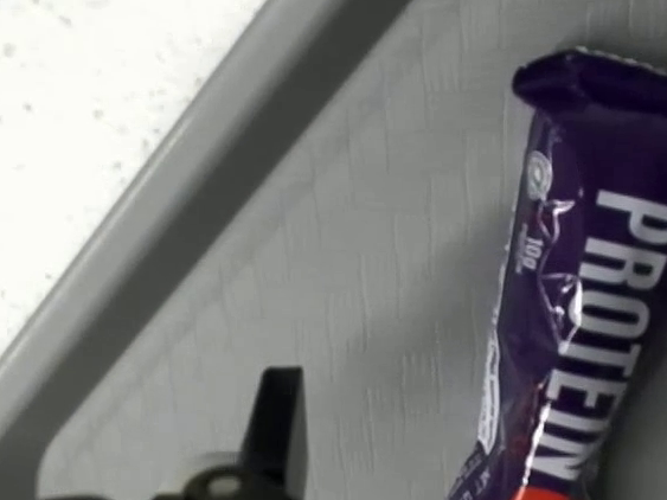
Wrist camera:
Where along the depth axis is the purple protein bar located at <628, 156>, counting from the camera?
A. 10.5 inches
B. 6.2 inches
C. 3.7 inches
B
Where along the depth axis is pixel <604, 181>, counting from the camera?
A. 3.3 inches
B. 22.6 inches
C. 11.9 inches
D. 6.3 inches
D
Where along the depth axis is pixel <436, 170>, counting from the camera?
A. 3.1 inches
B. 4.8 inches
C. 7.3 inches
C
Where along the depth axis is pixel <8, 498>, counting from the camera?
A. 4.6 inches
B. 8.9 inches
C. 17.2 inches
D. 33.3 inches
B
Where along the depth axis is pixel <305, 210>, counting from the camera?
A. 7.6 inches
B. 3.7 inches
A
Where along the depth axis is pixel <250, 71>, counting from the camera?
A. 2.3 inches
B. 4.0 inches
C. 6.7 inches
C
